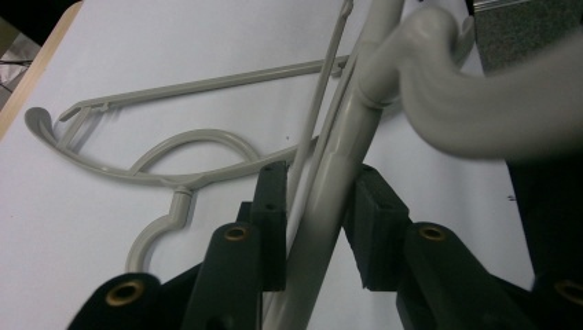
Input: is the point at column 235, row 101 nearer to camera compared to the point at column 399, row 134
Format: JSON
Output: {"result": false}
Input: Camera distance of the point at column 465, row 217 (centimetres)? Format: JSON
Output: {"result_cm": 16}
Input: How far off is the point at column 128, row 242 from whoever took this picture (centimetres)? Format: JSON
Output: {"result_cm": 23}
Input: Range to the point at column 283, row 308 (centimetres)? Format: JSON
Output: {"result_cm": 9}
Input: Along the viewing direction, how far away is the point at column 428, row 30 (centimetres)? Format: JSON
Output: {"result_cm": 6}
Input: Depth of the point at column 374, row 201 from the viewer (centimetres)? Format: JSON
Output: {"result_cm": 8}
